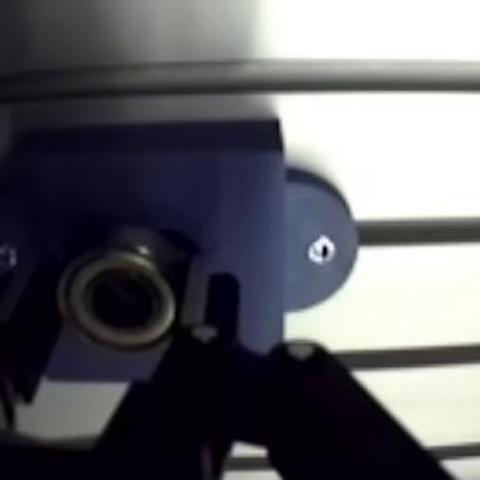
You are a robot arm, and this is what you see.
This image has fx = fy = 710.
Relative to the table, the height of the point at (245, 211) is 1.0 inches.
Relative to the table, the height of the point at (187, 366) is 3.7 inches.
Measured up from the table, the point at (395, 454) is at 4.6 inches.
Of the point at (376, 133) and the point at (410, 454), the point at (410, 454) is higher.
